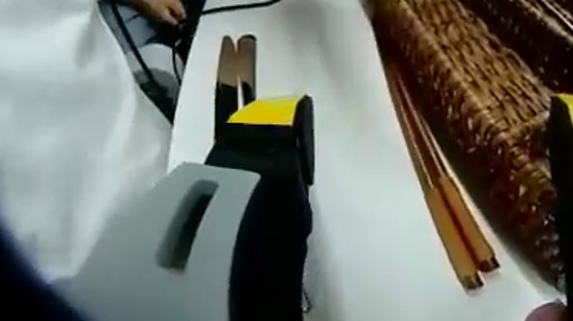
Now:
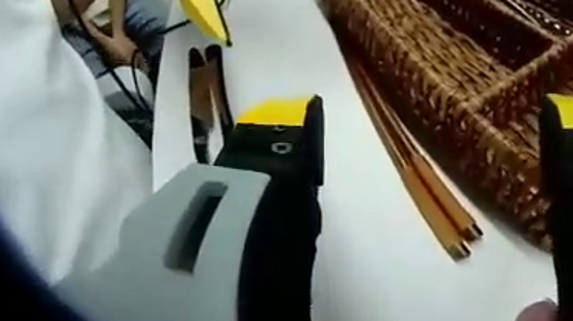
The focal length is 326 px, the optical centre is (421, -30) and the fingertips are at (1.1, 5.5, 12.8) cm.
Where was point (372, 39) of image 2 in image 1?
[413, 46]
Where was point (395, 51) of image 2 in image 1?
[435, 61]
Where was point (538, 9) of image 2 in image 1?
out of view
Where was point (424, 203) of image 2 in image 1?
[445, 228]
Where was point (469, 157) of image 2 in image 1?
[498, 185]
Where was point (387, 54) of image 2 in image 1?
[427, 64]
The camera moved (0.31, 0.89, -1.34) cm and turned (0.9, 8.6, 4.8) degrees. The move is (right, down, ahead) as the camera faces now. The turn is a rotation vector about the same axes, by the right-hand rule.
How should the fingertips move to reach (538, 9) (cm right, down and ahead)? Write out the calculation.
In image 1: out of view, so can't triangulate
Depth by eye ≈ 29.0 cm
Right of the camera ≈ 10.9 cm
Down from the camera ≈ 3.7 cm
Offset = (right, down, depth) − fingertips = (10.9, 3.7, 29.0) − (1.1, 5.5, 12.8) = (9.8, -1.8, 16.2) cm
Is that point where the fingertips would close? no
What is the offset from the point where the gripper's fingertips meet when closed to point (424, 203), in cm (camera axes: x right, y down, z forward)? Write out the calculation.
In image 1: (445, 228)
Lens distortion: too large to triangulate
Depth by eye ≈ 13.6 cm
Right of the camera ≈ 0.1 cm
Down from the camera ≈ 12.0 cm
Offset = (right, down, depth) − fingertips = (0.1, 12.0, 13.6) − (1.1, 5.5, 12.8) = (-1.0, 6.5, 0.8) cm
Is that point where the fingertips would close? no
